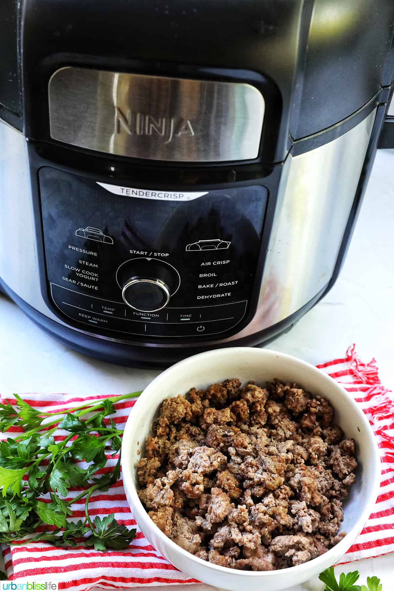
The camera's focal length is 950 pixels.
Between the cooked ground beef at (249, 474) and the parsley stem at (96, 404), the lens is nearest to the cooked ground beef.
The Euclidean distance from the cooked ground beef at (249, 474) to the parsley stem at (96, 404) measures 0.163 m.
In camera coordinates, the stainless steel nameplate at (156, 115) has a depth of 0.618 m.
In camera coordinates, the spot at pixel (231, 321) has a depth of 0.764 m.
The distance between the lens and the appliance control panel at (150, 255) is 0.702 m.
